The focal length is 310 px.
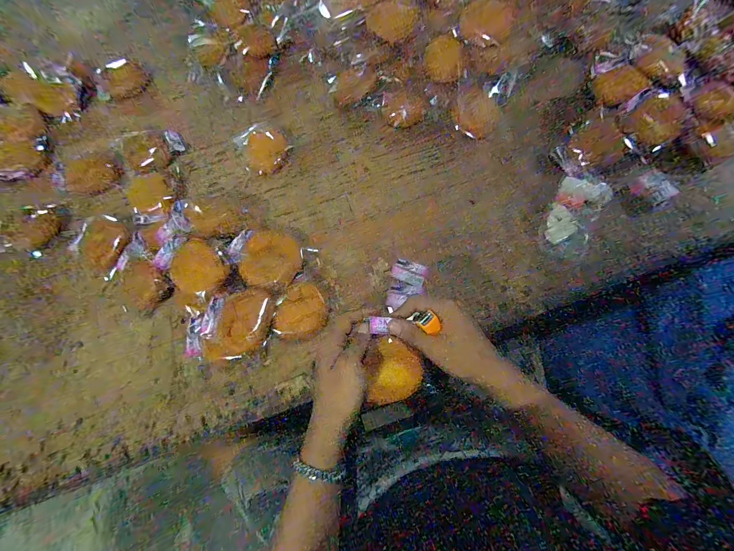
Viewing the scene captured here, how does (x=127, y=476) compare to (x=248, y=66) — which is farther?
(x=248, y=66)

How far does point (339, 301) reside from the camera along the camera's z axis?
47.5 centimetres

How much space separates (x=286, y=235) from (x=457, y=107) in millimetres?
364

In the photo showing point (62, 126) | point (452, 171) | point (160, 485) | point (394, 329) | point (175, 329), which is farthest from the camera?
point (62, 126)

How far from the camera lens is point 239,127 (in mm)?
586

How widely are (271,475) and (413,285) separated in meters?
0.318

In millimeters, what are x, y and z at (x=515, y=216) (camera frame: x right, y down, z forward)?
(242, -97, 508)

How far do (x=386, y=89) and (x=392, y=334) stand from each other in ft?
1.548

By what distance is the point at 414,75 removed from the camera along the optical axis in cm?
55.9

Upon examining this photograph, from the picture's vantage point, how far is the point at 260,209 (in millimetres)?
518

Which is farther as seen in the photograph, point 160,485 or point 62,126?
point 62,126

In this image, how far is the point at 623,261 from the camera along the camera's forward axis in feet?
1.277

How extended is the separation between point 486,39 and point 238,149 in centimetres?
45.8

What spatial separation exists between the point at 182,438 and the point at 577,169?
704mm

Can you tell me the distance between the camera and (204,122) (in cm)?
58.7

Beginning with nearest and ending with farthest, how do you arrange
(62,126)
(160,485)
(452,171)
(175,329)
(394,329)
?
1. (394,329)
2. (160,485)
3. (175,329)
4. (452,171)
5. (62,126)

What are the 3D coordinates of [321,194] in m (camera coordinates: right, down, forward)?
(-0.080, -0.142, 0.546)

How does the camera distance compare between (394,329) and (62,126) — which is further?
(62,126)

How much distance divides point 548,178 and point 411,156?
22.6 centimetres

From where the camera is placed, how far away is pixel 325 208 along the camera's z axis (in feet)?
1.756

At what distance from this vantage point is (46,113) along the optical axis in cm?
59.0

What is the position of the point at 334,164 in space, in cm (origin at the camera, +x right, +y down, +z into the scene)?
(-5.9, -20.2, 56.6)

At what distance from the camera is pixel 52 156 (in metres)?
0.578
